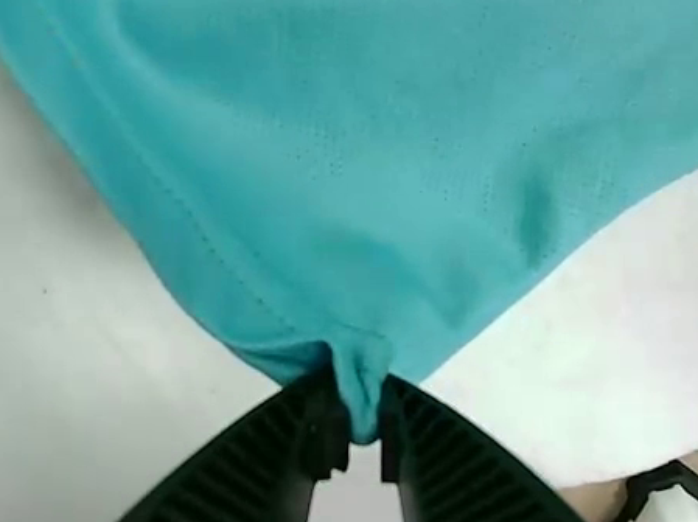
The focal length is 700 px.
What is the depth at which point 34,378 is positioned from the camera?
18.4 centimetres

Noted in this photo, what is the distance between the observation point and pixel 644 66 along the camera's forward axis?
0.14 m

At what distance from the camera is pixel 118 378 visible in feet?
0.61

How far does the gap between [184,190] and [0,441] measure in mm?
100

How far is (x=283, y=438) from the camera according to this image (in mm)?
111

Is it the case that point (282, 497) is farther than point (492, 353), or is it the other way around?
point (492, 353)

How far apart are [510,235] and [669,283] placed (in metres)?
0.06

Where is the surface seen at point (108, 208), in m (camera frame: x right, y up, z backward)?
(-0.054, 0.011, -0.162)

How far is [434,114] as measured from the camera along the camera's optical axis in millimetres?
146

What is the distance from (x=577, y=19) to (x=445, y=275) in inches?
2.31

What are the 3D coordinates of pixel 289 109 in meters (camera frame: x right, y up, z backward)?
(-0.012, 0.030, -0.143)

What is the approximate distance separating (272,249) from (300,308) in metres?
0.01

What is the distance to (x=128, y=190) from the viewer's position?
0.14m

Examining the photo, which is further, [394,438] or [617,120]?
[617,120]

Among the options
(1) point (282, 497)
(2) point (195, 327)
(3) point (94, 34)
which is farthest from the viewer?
(2) point (195, 327)

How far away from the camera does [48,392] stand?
0.19 m

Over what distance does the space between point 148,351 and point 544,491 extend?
0.12 meters

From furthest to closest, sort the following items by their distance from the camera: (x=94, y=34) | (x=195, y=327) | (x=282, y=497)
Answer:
1. (x=195, y=327)
2. (x=94, y=34)
3. (x=282, y=497)

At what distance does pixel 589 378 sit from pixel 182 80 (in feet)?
0.43

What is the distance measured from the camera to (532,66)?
5.65 inches

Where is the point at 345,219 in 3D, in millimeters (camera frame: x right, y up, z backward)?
(-1, 9, -149)

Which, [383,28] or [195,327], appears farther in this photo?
[195,327]

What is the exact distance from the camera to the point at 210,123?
0.14 metres
